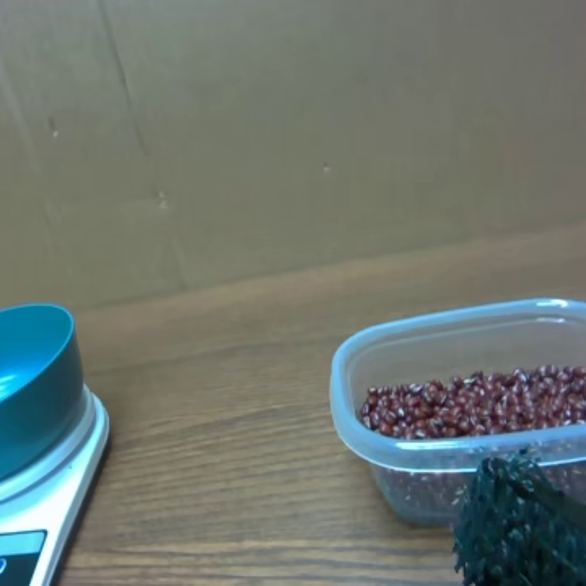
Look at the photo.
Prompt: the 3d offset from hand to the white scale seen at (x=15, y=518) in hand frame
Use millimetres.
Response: left: 131 millimetres, down: 205 millimetres, forward: 176 millimetres

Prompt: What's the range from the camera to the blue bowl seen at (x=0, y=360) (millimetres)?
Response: 455 millimetres

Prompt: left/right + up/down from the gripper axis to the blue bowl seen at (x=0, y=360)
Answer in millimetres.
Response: left: 188 millimetres, down: 173 millimetres

